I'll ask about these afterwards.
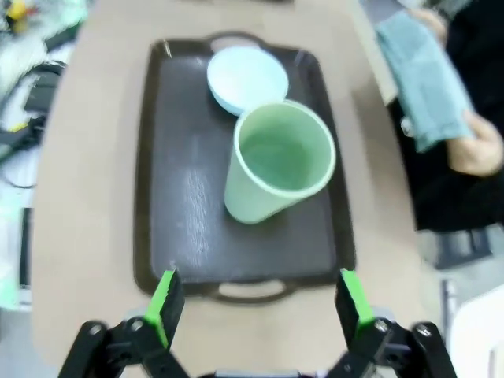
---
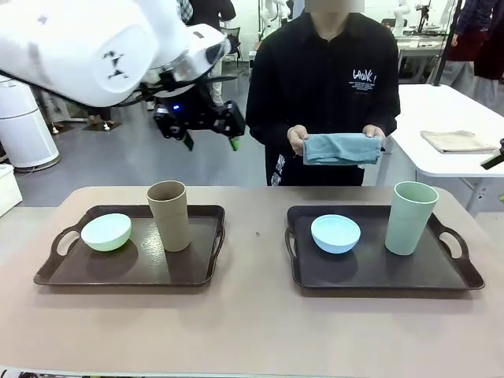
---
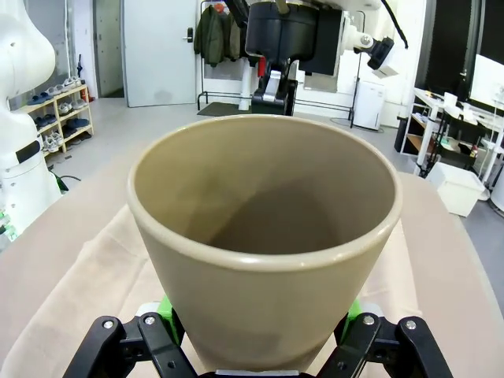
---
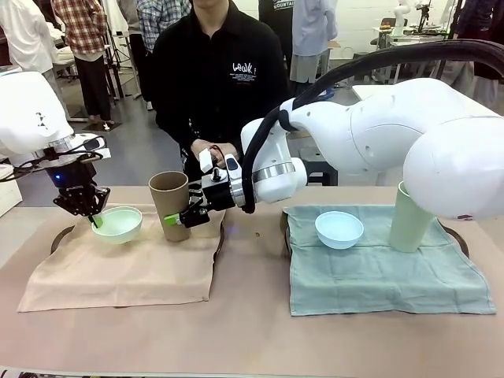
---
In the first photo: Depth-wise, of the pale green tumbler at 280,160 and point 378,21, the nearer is the pale green tumbler at 280,160.
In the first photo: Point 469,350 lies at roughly 42 cm from the camera.
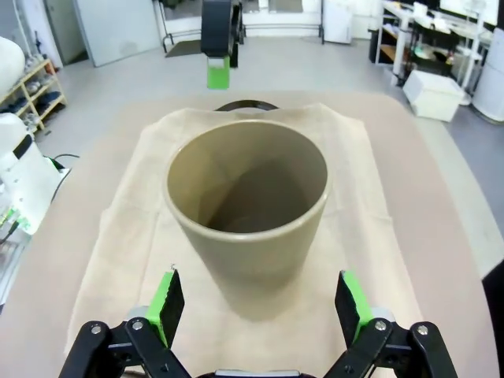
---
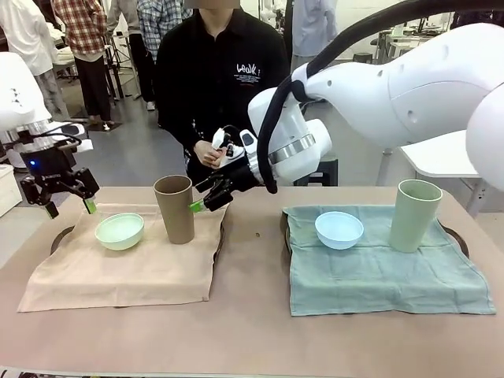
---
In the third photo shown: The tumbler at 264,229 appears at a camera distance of 14 cm.
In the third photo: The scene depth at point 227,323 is 7 cm.
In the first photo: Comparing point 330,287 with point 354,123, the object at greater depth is point 354,123.
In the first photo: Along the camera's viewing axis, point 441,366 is 6 cm out.
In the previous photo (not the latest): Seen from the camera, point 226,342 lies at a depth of 24 cm.
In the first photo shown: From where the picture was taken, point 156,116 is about 39 cm away.
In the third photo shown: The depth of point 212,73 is 354 cm.
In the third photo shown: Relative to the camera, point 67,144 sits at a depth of 265 cm.
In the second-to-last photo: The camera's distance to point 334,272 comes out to 27 cm.
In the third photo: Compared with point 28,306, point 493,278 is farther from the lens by 109 cm.
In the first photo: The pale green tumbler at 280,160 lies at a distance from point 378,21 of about 251 cm.
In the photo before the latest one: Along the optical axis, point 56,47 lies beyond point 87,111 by 103 cm.
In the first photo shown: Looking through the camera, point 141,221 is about 33 cm away.
